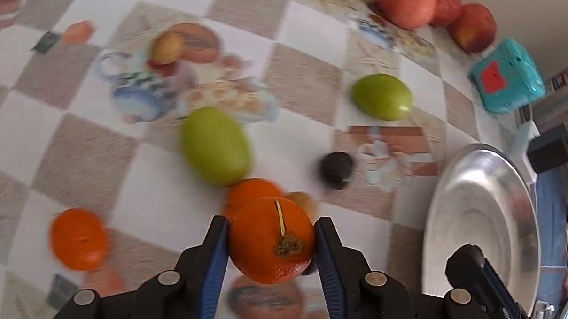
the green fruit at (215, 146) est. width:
0.04 m
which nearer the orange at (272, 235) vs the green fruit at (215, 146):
the orange
